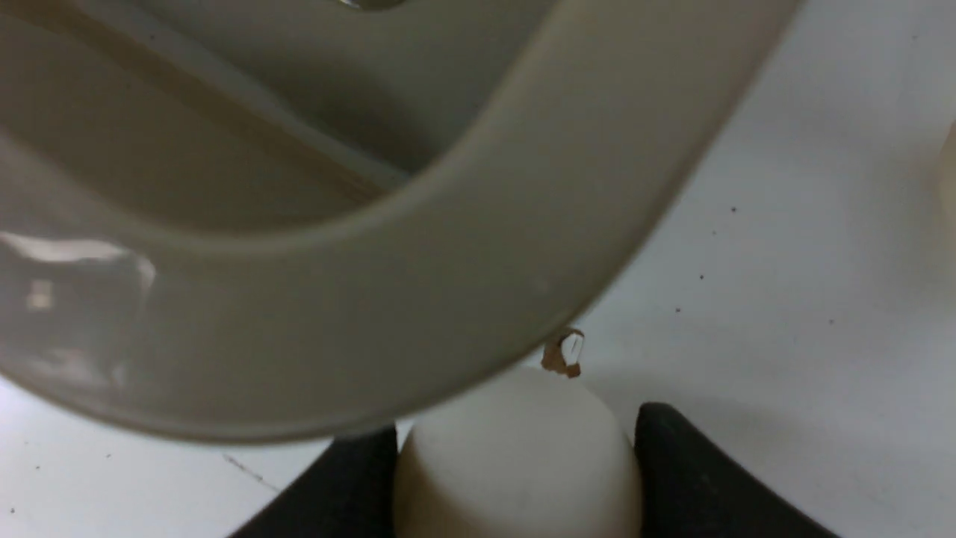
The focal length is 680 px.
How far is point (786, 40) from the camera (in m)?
0.142
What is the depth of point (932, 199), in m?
0.136
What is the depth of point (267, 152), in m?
0.144
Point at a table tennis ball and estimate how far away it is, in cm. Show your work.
Pixel: (515, 464)
Opposite edges: (402, 452), (632, 452)
Size in the image = 632 − 402 = 230 px
Actual size ≈ 3.5 cm
Distance from the camera = focal length × actual size ÷ size in the image = 680 × 3.5 ÷ 230 = 10.3 cm
